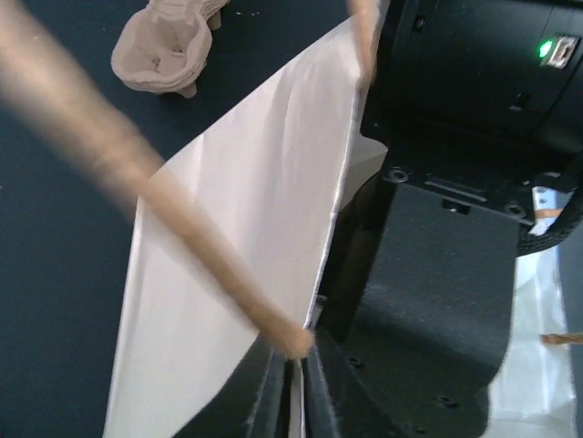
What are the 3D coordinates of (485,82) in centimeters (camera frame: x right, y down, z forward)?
(5.9, -4.2, 10.8)

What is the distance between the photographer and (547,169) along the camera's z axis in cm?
12.0

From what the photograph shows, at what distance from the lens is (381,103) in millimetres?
130

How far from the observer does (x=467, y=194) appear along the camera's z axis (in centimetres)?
10.9

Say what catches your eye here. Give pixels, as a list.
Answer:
- blurred handle [182,228]

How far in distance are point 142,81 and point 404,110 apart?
350 millimetres

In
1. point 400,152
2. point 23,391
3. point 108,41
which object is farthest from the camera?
point 108,41

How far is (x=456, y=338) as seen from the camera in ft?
0.276

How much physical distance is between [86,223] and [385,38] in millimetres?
405

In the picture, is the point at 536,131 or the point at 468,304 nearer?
the point at 468,304

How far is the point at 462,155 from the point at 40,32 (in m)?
0.639

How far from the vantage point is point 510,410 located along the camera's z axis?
289mm

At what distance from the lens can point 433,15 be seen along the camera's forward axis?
10.3 centimetres

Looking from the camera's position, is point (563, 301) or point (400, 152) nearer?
point (400, 152)

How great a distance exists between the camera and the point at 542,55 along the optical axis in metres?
0.098

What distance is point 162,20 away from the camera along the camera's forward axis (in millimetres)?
419

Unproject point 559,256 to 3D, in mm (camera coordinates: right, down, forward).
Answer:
(253, 34, 334)

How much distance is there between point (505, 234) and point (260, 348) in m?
0.074
